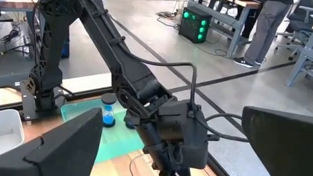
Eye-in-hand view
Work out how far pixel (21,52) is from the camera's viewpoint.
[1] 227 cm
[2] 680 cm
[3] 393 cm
[1]
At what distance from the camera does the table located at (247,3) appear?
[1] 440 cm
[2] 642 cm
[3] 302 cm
[3]
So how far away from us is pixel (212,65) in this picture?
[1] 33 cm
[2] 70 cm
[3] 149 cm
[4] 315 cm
[4]
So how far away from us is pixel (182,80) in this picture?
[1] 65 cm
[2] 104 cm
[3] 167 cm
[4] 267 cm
[4]
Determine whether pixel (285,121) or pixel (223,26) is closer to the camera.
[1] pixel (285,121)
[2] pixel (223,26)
[1]
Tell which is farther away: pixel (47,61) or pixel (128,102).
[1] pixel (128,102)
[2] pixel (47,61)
[2]
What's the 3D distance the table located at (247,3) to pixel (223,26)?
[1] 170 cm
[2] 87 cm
[2]
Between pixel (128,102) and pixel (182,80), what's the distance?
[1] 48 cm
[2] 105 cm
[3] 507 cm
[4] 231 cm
[4]
